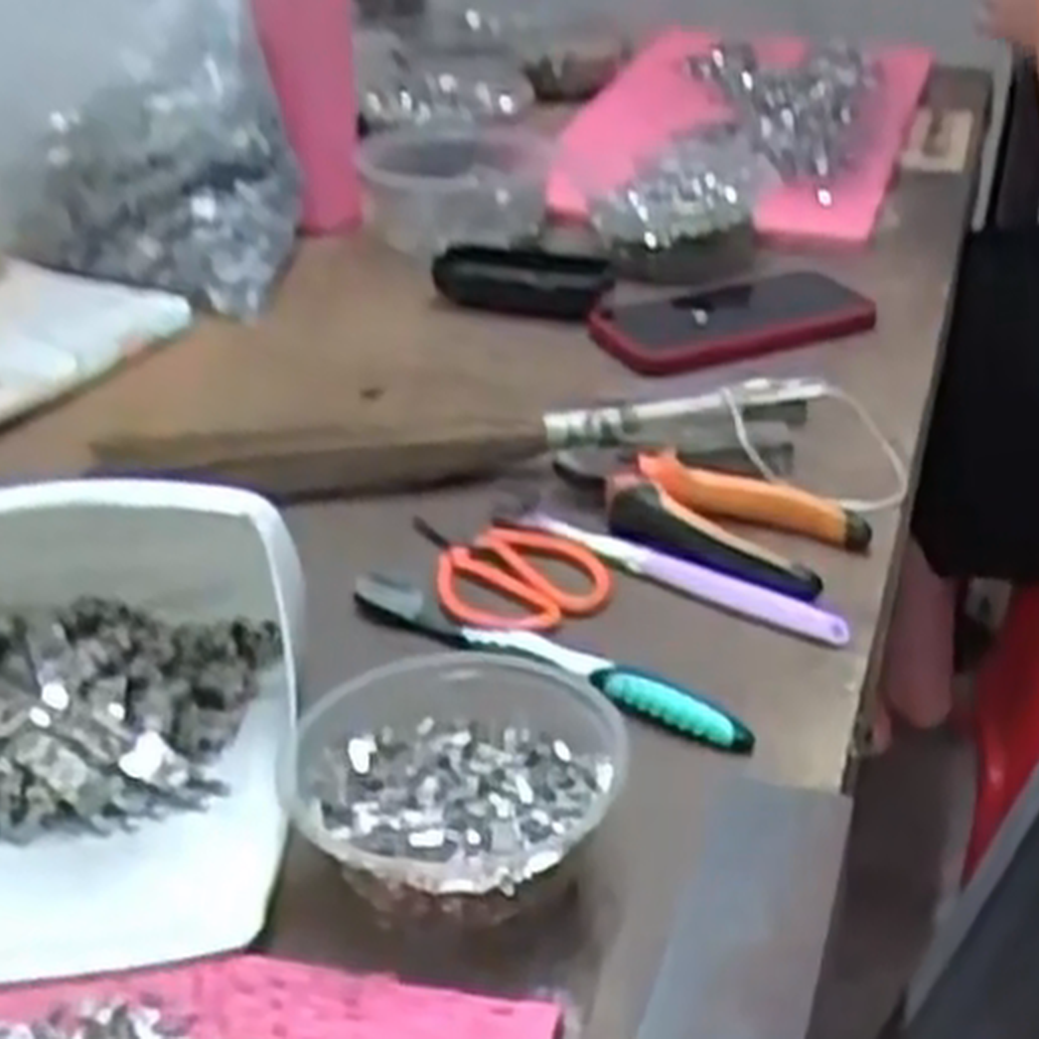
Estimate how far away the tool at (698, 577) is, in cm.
67.3
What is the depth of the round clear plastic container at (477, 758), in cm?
49.7
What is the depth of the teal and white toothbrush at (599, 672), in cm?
60.2
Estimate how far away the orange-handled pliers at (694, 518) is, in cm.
71.0
